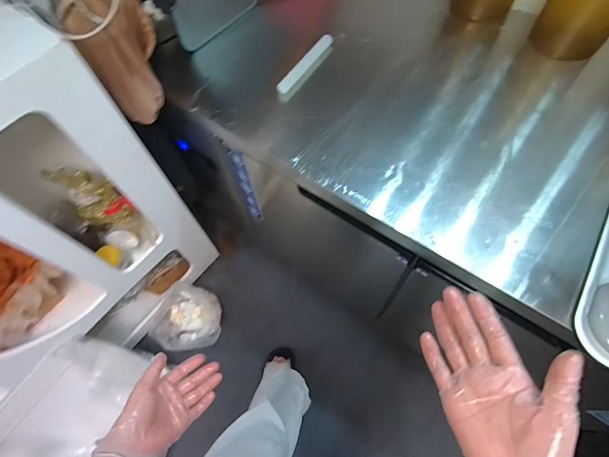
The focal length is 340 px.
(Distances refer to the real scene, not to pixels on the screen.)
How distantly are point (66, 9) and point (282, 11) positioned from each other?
2.198 feet

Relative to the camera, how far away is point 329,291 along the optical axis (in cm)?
143.5

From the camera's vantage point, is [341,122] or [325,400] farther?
[325,400]

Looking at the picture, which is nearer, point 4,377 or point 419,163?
point 4,377

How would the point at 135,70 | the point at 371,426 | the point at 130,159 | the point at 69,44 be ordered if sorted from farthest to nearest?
the point at 371,426 → the point at 130,159 → the point at 135,70 → the point at 69,44

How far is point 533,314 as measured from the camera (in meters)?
0.585

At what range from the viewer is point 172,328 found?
132.9cm

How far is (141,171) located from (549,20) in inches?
44.94

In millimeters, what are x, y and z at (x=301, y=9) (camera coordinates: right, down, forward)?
(-10, -709, 1094)

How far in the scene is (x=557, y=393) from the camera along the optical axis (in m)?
0.257

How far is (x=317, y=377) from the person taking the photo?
52.95 inches

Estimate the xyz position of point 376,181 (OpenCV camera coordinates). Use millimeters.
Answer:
(159, -103, 745)

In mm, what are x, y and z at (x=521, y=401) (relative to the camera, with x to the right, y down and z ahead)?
(176, 140, 274)

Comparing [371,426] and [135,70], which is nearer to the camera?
[135,70]

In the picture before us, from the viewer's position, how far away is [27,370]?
103.8 centimetres

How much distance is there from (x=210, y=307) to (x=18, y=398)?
0.612 meters

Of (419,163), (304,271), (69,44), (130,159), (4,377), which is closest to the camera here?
(69,44)

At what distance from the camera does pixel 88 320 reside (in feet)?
3.425

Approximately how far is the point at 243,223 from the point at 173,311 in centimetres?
45.2

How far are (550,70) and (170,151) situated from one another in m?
1.181

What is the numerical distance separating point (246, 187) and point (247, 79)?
301mm

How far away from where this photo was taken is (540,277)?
0.785m

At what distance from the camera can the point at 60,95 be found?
2.131 feet
